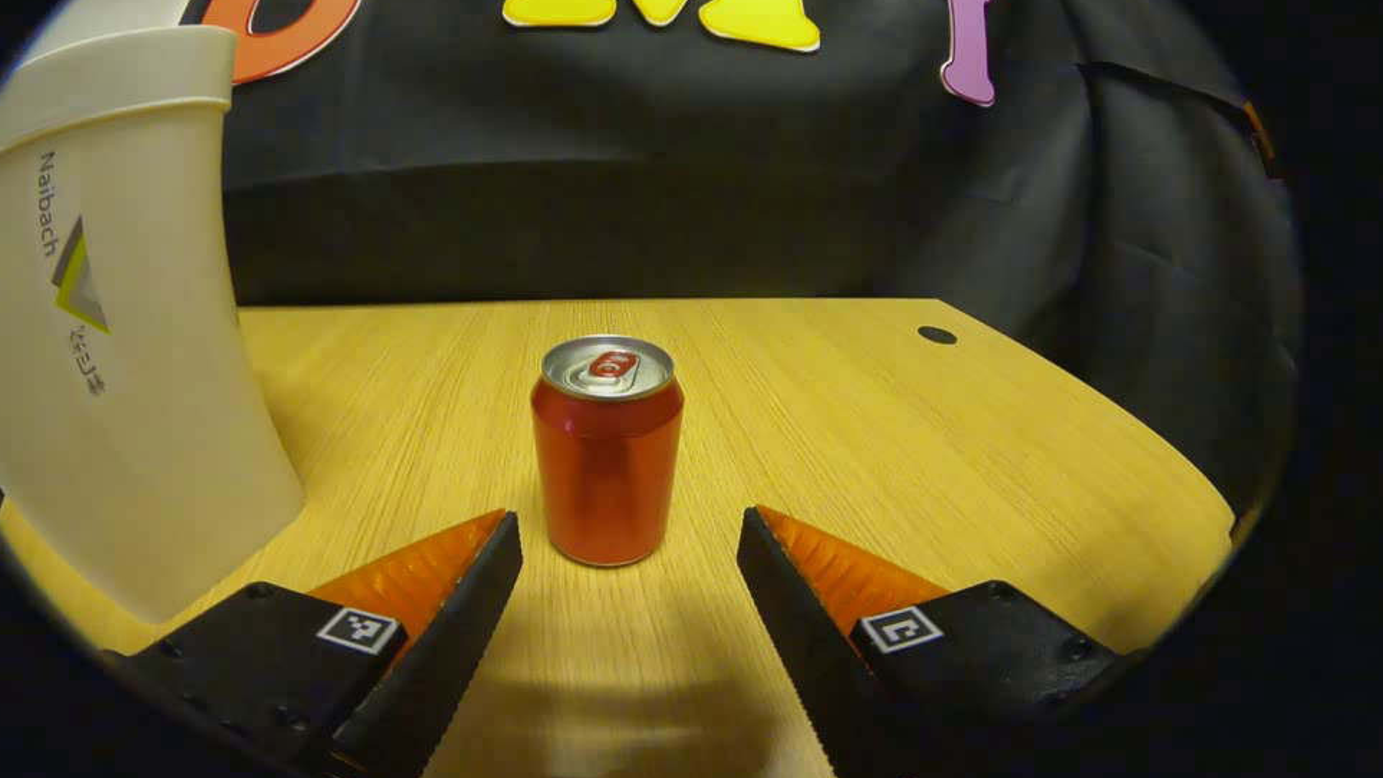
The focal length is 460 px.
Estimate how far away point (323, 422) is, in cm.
27.5
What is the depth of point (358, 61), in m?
0.332
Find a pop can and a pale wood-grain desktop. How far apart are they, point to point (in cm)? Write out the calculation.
Pop can: pixel (608, 468), depth ≈ 16.3 cm
Pale wood-grain desktop: pixel (873, 439), depth ≈ 29.5 cm
Difference in the image plane ≈ 18.2 cm
Depth difference = 29.5 - 16.3 = 13.2 cm
Distance = √(difference in the image plane² + depth difference²) = √(18.2² + 13.2²) = 22.5 cm
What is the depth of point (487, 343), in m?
0.416
